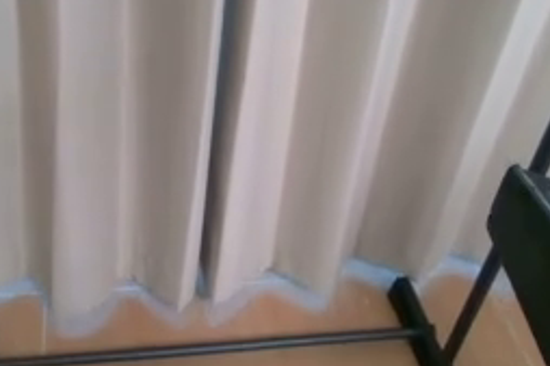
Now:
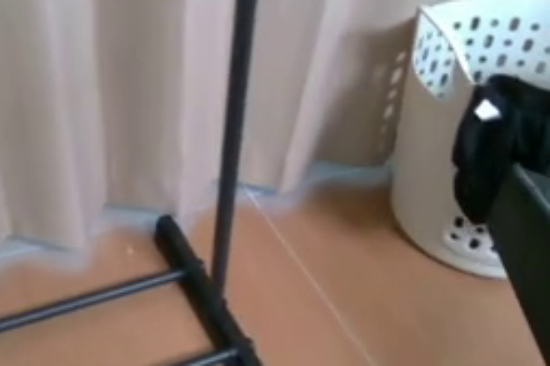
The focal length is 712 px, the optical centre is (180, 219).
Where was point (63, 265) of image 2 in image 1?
[306, 303]
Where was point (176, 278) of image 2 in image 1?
[407, 336]
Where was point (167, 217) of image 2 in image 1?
[405, 279]
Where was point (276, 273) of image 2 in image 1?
[497, 351]
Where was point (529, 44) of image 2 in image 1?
out of view
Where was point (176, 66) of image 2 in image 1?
[455, 158]
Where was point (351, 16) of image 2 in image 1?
out of view
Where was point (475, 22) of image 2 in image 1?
out of view
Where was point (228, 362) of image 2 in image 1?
out of view
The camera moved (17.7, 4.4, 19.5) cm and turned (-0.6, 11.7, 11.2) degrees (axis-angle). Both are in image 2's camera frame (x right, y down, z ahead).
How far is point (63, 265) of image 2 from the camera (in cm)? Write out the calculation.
Same point in image 1: (306, 303)
Lens distortion: small
Corrected for the turn = (306, 303) rotated by (0.6, -11.7, -11.2) degrees = (173, 283)
Shift in x = 173 - 63 = 110 px
Pixels from centre = 173 - 180 = -7 px
Depth = (focal length * move right - pixels from centre * move ahead) / shift = (712 * 17.7 - (-7) * 19.5) / 110 = (12602.4 - (-136.5)) / 110 = 12738.9 / 110 = 115.8 cm
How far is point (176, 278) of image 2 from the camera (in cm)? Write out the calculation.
Same point in image 1: (407, 336)
Lens distortion: small
Corrected for the turn = (407, 336) rotated by (0.6, -11.7, -11.2) degrees = (272, 293)
Shift in x = 272 - 176 = 96 px
Pixels from centre = 272 - 180 = 92 px
Depth = (focal length * move right - pixels from centre * move ahead) / shift = (712 * 17.7 - 92 * 19.5) / 96 = (12602.4 - 1794) / 96 = 10808.4 / 96 = 112.6 cm
